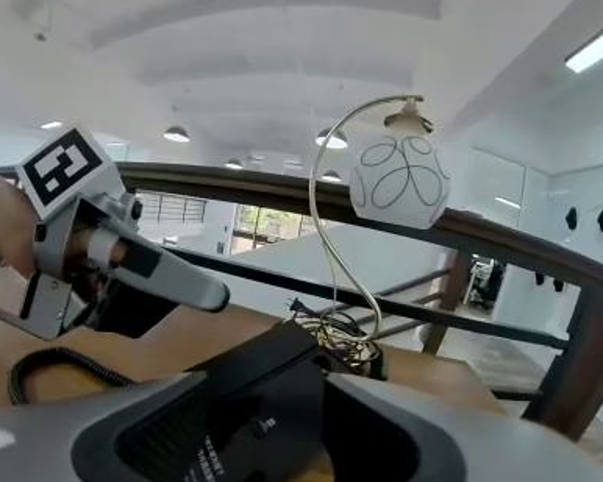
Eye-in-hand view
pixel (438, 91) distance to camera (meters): 2.5
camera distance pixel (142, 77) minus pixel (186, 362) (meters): 3.7
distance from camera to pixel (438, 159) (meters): 0.3
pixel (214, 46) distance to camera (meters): 3.3
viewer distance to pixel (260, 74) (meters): 4.0
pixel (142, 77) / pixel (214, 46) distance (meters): 2.1
